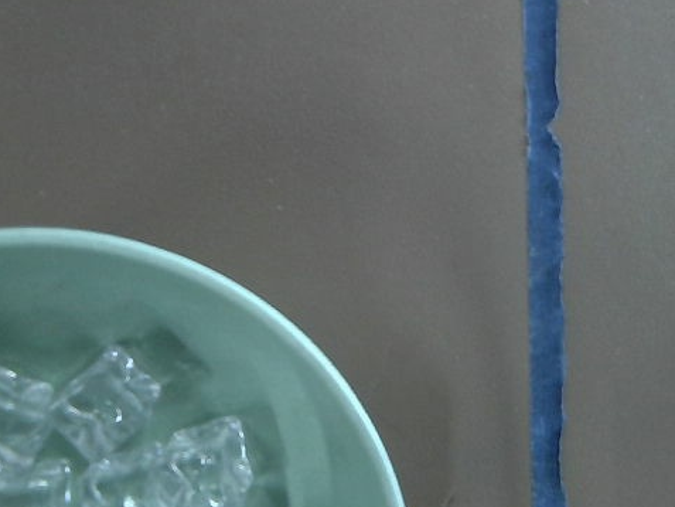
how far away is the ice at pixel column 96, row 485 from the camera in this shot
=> ~16.3 cm
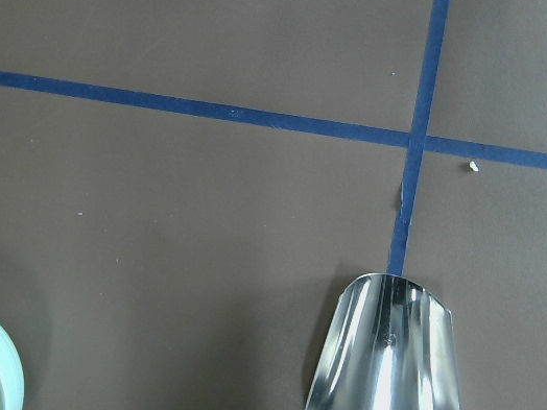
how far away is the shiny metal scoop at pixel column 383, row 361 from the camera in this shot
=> ~30.2 cm
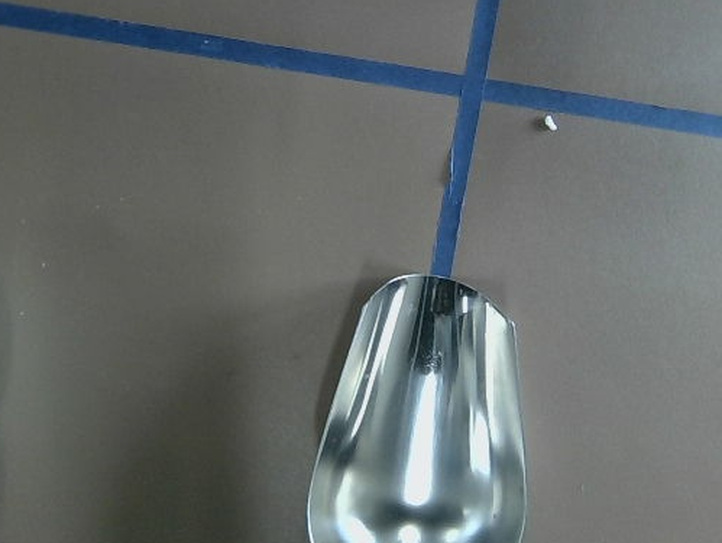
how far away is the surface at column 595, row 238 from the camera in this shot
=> ~32.0 cm
